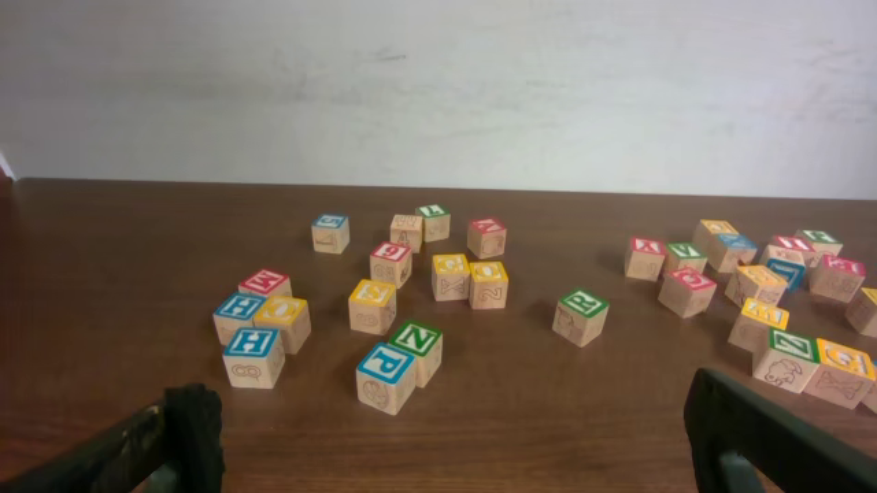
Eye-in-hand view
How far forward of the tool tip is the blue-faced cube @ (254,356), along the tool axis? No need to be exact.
Approx. 0.16m.

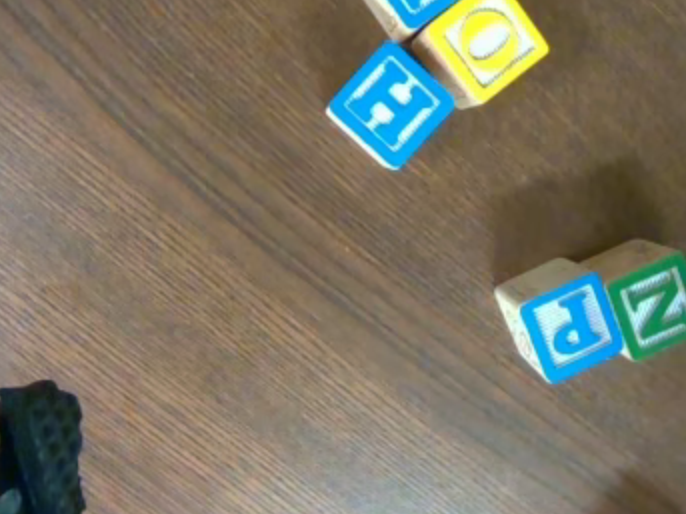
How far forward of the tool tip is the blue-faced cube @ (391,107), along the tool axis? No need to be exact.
Approx. 0.12m.

